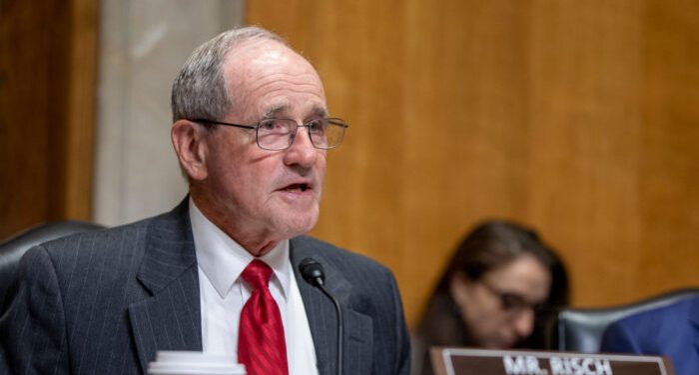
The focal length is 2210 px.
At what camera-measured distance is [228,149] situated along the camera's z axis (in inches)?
192

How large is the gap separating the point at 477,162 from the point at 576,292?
881mm

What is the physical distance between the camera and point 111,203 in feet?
24.2

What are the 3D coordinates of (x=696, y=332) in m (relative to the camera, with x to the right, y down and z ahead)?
(0.97, 0.41, 6.18)

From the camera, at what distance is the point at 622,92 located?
1008cm

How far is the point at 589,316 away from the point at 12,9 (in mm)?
2266

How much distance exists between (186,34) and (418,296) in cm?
186

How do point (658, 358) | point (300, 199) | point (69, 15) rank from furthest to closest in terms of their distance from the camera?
1. point (69, 15)
2. point (300, 199)
3. point (658, 358)

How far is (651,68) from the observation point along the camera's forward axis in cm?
1026

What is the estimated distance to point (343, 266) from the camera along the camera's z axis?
5465 millimetres

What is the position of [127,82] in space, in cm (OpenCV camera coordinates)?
(-74, -35, 737)

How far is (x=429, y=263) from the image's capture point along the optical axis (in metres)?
8.98

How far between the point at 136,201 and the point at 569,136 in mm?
2914

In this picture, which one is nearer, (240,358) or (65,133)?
(240,358)

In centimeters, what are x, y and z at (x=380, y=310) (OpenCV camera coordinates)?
(8, 30, 540)

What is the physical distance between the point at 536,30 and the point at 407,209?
4.12 feet

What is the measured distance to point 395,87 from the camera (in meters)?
8.76

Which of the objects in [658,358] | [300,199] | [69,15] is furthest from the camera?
[69,15]

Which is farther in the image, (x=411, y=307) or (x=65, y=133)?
(x=411, y=307)

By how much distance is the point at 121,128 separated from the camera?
290 inches

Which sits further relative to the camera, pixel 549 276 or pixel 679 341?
pixel 549 276

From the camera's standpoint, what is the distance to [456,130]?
30.0 feet

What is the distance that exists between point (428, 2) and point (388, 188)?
2.73 feet
